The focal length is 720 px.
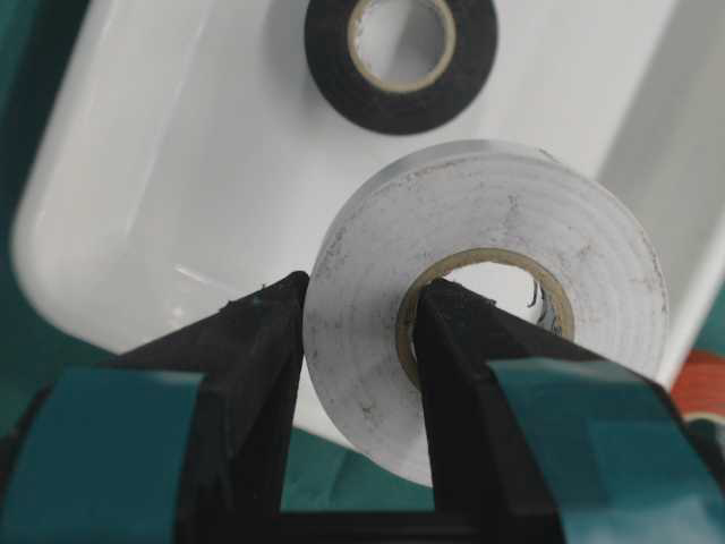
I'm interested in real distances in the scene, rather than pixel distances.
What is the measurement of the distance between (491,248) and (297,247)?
169 millimetres

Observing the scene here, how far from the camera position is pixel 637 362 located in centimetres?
10.6

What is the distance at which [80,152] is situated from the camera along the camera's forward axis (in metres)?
0.25

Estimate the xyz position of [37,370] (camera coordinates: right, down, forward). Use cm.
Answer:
(-4.5, 1.5, 10.2)

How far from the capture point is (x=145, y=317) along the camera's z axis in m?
0.13

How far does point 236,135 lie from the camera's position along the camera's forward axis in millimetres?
276

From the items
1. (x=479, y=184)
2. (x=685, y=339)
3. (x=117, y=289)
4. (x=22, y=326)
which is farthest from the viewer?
(x=22, y=326)

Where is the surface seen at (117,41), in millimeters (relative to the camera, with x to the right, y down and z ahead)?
(-78, -75, 239)

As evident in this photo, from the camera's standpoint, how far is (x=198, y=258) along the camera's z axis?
0.28 meters

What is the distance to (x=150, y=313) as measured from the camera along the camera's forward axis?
0.13 meters

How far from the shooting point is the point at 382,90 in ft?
0.83

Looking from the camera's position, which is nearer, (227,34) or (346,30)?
(346,30)

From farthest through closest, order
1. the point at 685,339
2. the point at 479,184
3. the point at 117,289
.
1. the point at 117,289
2. the point at 685,339
3. the point at 479,184

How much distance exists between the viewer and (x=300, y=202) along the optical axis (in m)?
0.28

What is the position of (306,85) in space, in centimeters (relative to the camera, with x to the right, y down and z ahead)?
(-1.7, -6.9, 27.3)

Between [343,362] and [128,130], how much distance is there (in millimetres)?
173

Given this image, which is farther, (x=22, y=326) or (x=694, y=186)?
(x=22, y=326)

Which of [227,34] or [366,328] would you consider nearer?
[366,328]

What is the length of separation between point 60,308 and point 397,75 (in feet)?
0.47

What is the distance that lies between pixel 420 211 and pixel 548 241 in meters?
0.02

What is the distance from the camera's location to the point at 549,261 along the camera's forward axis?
0.394ft

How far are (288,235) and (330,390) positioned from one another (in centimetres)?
15.8

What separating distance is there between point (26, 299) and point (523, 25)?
0.723ft
